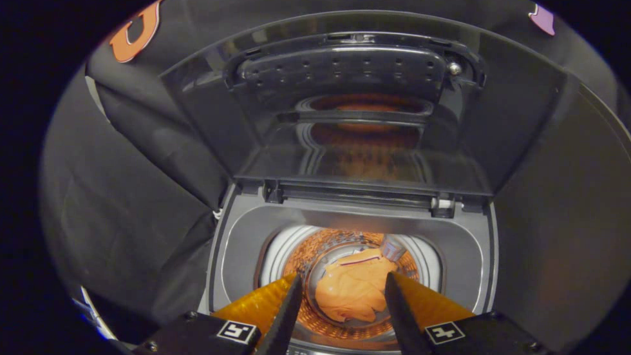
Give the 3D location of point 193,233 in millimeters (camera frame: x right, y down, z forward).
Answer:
(-682, 323, 948)

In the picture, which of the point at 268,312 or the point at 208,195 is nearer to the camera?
the point at 268,312

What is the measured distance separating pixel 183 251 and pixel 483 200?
1234mm

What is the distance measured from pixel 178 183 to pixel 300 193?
823 mm

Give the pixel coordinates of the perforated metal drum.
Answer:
(316, 249)

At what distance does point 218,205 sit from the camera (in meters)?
1.018

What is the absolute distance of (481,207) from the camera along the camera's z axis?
0.185m

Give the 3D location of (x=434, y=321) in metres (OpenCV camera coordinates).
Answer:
(0.053, 0.078, 0.062)

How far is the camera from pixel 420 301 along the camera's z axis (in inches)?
3.35

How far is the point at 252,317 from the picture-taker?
7.9 centimetres

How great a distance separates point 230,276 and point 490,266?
1.056 ft

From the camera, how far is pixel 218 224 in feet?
0.862

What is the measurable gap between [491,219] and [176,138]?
934 millimetres

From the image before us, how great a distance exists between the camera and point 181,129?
2.092 ft

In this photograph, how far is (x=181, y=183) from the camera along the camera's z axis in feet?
2.666

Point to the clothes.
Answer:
(352,288)

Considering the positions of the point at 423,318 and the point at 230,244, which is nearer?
the point at 423,318

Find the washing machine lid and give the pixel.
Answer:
[355,121]

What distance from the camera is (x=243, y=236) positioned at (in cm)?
26.2

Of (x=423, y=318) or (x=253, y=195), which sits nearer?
(x=423, y=318)
